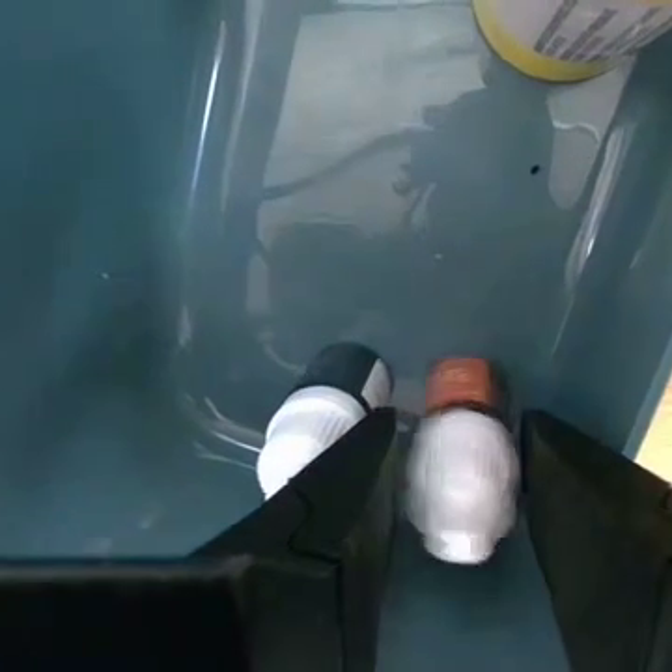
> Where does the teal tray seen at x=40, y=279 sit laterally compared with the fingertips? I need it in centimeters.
7.0 centimeters to the left
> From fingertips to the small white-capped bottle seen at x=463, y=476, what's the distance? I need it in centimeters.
1.8 centimeters
